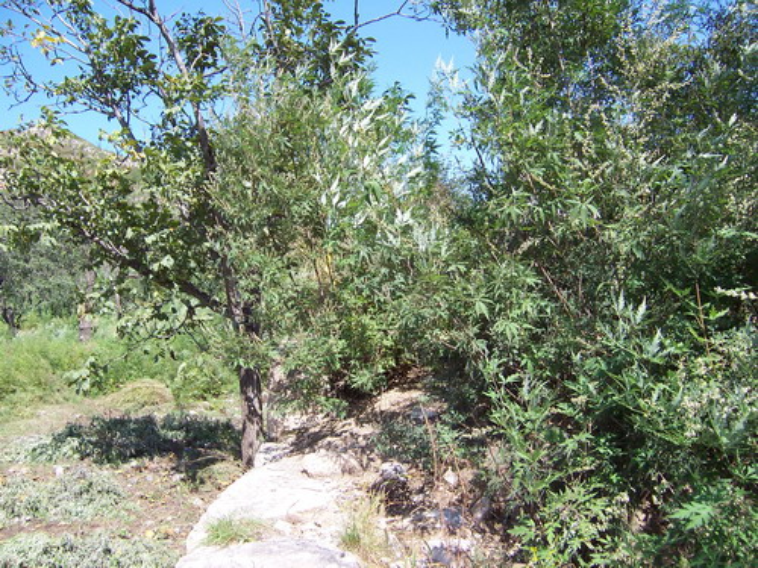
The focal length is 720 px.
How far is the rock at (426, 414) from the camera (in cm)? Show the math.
Edge pixels: (409, 413), (438, 417)
True size ~ 27.8 cm
Size in the image = sqrt((438 - 409)**2 + (417 - 413)**2) = 29 px
Depth = focal length * true size / size in the image = 720 * 27.8 / 29 = 690.2 cm
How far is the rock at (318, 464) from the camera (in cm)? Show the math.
Edge pixels: (301, 468), (339, 464)
True size ~ 28.5 cm
Size in the image = sqrt((339 - 301)**2 + (468 - 464)**2) = 38 px
Depth = focal length * true size / size in the image = 720 * 28.5 / 38 = 540.0 cm
